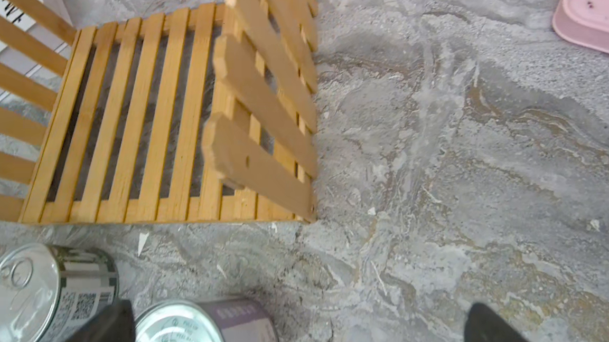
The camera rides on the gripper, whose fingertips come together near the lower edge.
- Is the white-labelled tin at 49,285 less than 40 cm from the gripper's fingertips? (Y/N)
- Y
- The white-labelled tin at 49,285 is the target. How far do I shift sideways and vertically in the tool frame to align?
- left 18.6 cm; down 13.3 cm
